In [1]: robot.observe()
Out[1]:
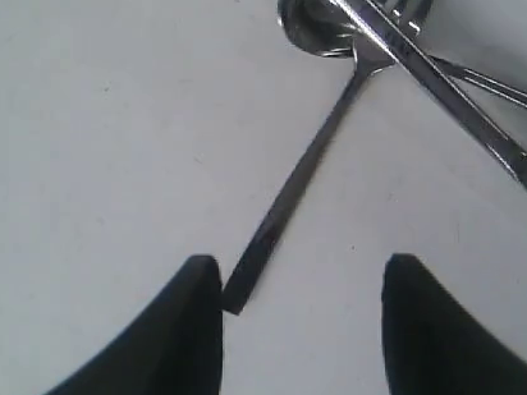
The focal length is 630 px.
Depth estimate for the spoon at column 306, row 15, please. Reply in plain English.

Roughly 0.243 meters from the viewpoint.

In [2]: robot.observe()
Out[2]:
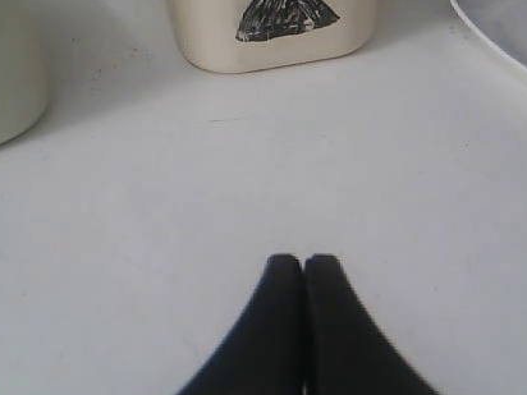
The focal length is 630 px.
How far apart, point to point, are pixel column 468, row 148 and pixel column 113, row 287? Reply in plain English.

roughly 0.223 meters

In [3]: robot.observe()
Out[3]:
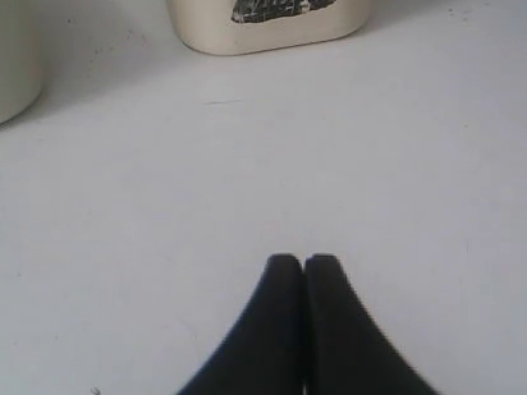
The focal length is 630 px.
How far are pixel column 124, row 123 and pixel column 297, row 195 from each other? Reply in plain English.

0.132 meters or so.

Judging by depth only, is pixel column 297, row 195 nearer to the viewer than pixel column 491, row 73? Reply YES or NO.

YES

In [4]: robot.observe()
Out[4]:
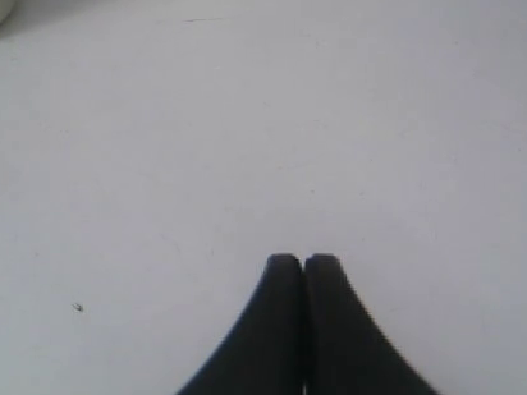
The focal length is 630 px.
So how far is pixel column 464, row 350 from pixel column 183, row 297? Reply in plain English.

About 0.111 meters apart.

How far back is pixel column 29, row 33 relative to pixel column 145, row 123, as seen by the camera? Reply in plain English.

Close to 0.061 meters.

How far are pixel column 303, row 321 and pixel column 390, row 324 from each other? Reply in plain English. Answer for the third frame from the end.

About 0.210 meters.

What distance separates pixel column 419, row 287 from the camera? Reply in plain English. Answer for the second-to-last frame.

0.296 meters from the camera.

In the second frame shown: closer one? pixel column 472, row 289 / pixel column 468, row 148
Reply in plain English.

Pixel column 472, row 289 sits closer.

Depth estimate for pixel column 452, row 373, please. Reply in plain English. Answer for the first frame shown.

Around 0.079 meters.

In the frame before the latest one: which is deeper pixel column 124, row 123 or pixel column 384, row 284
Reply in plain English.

Pixel column 124, row 123 is the more distant one.

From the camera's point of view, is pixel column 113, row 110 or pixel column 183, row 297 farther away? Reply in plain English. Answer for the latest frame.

pixel column 113, row 110

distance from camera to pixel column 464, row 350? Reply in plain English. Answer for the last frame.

0.239 meters, roughly.

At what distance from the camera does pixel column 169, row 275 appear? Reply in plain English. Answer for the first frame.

About 0.250 meters.

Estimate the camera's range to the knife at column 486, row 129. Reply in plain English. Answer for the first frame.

I'd estimate 0.247 meters.

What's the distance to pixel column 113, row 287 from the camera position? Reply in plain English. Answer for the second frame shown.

Estimated at 0.319 meters.

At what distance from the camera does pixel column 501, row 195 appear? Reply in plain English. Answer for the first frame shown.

Depth: 0.250 meters.

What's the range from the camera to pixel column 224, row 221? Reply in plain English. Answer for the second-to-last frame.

0.336 meters, roughly.

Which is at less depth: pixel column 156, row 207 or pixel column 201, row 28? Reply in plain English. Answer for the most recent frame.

Pixel column 156, row 207, by the look of it.

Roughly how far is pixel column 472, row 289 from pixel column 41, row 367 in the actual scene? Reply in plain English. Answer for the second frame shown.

About 0.198 meters apart.

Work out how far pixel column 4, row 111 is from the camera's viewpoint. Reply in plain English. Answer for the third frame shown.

Estimated at 0.402 meters.

